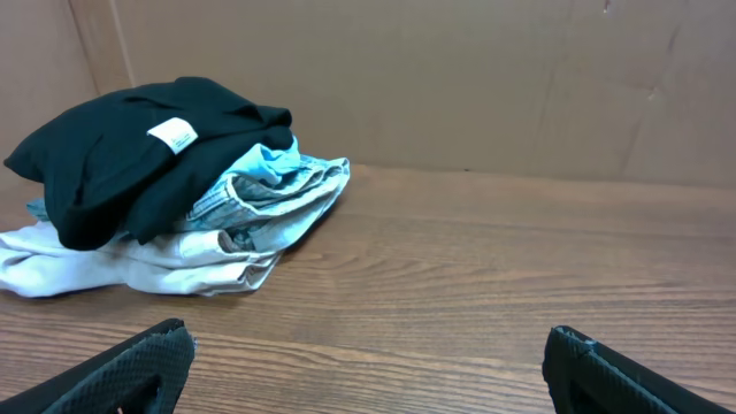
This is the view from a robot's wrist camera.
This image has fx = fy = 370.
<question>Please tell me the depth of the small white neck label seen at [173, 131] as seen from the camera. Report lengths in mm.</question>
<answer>315 mm</answer>
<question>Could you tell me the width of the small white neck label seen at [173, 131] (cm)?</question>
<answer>2.8 cm</answer>
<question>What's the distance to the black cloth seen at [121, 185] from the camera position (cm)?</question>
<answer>28.1 cm</answer>
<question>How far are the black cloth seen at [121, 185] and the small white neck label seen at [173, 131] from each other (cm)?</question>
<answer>6.3 cm</answer>
